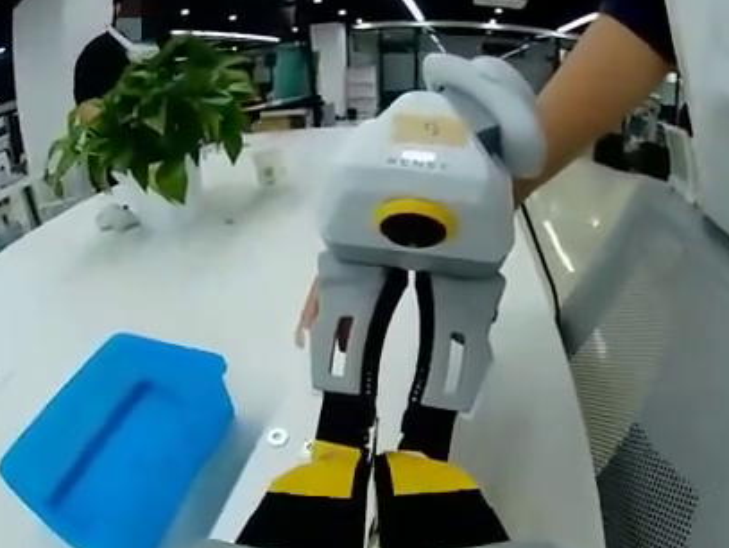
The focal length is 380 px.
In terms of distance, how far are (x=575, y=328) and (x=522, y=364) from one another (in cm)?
8.5

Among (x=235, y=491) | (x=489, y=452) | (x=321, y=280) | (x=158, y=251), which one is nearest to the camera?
(x=321, y=280)

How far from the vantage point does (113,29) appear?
39.95 inches

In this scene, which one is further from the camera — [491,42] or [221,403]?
[491,42]

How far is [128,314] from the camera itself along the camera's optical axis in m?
0.39

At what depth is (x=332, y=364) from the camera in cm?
16.0

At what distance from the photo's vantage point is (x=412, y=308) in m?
0.38

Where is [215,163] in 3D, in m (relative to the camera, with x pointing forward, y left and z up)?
(1.136, 0.486, 0.362)

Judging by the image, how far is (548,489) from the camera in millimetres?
192

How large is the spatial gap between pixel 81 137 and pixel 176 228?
25.2cm

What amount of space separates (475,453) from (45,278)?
2.286 feet

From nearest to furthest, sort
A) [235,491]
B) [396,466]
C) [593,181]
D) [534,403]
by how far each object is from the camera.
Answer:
[396,466] → [235,491] → [534,403] → [593,181]

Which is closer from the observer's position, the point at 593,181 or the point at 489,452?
the point at 489,452

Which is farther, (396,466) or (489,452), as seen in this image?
(489,452)

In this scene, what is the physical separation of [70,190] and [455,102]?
2859 millimetres

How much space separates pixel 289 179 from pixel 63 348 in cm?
63.5

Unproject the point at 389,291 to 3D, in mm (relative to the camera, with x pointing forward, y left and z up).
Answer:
(173, -11, -8)

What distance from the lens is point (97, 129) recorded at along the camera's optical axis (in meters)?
0.47

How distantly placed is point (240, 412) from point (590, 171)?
5.25m

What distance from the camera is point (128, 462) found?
8.38 inches

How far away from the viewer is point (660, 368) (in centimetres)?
21.3

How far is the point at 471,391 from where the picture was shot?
14.8cm

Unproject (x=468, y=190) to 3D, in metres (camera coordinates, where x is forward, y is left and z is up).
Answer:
(0.113, -0.032, 0.026)
